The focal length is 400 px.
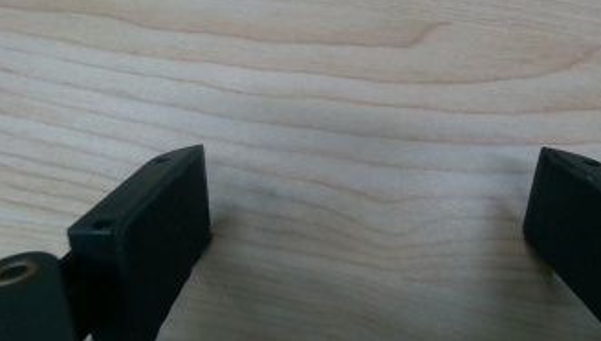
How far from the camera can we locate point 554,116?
11.1 centimetres

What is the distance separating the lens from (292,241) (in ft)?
0.334

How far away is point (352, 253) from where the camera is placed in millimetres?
99

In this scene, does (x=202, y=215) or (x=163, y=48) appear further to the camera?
(x=163, y=48)

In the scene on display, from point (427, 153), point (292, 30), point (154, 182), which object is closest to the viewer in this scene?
point (154, 182)

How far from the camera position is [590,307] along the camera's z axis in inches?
2.74

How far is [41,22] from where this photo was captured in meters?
0.141

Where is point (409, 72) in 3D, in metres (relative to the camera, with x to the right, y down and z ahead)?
(0.034, -0.031, 0.121)

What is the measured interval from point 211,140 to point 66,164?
41 millimetres

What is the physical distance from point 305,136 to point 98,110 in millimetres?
63

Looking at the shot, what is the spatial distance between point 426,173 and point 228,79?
66 mm

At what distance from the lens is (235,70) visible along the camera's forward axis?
0.414 ft

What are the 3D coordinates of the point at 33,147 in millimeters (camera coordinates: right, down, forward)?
(-76, -7, 119)

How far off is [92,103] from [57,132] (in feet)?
0.042

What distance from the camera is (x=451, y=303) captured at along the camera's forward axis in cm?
9.2

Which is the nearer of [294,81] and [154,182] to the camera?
[154,182]

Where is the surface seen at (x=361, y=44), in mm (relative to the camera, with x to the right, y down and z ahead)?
(20, -41, 127)

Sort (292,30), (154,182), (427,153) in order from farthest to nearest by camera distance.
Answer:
1. (292,30)
2. (427,153)
3. (154,182)

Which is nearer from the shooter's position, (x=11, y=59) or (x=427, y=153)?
(x=427, y=153)

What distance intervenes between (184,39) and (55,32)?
0.147ft

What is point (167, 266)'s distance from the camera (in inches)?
2.96

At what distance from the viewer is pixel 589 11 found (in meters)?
0.127
